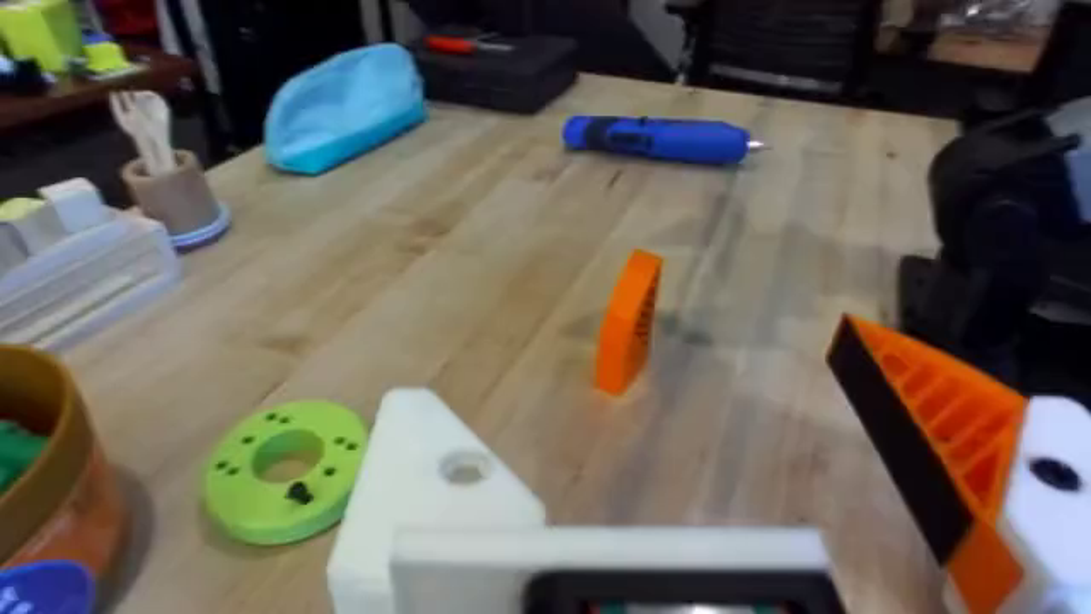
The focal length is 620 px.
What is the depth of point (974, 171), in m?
0.330
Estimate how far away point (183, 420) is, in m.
0.390
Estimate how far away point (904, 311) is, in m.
0.456
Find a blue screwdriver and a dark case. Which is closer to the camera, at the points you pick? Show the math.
Blue screwdriver: pixel (703, 142), depth ≈ 66.6 cm
Dark case: pixel (508, 82), depth ≈ 79.2 cm
Depths: 66.6 < 79.2
Answer: blue screwdriver
